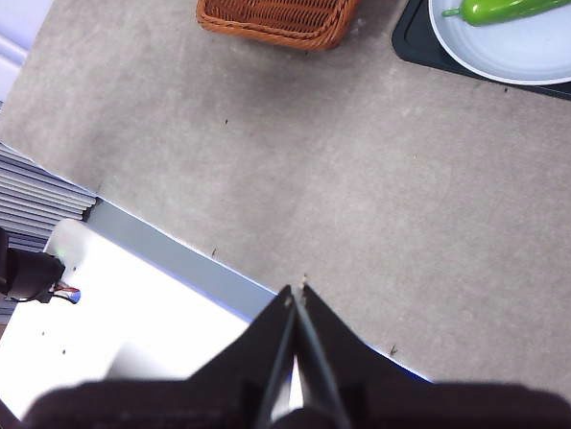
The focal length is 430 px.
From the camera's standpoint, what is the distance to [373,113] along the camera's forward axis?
0.430m

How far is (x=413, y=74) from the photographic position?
0.421 meters

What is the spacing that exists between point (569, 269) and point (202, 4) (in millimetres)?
447

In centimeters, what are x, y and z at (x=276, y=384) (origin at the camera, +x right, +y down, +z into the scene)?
(-0.2, 3.5, 8.9)

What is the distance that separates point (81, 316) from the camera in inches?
22.09

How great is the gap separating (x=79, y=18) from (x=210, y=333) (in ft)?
1.893

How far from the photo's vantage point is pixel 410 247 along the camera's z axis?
382mm

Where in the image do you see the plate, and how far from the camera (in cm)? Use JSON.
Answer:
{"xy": [519, 56], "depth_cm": 37.2}

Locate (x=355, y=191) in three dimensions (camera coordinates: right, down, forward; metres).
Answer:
(0.068, -0.023, 0.419)

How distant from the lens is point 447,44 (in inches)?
15.07

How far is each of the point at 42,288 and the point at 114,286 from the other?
97mm

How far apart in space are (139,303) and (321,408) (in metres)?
0.474

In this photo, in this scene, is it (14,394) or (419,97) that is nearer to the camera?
(419,97)

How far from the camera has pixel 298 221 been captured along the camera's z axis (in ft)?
1.448

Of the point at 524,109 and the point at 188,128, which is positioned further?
the point at 188,128

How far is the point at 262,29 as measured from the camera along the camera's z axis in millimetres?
439

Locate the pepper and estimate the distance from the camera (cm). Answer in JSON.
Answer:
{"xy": [514, 1], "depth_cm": 35.8}

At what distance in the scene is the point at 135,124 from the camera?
595 millimetres

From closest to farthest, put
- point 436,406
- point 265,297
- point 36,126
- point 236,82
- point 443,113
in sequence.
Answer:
1. point 436,406
2. point 443,113
3. point 265,297
4. point 236,82
5. point 36,126
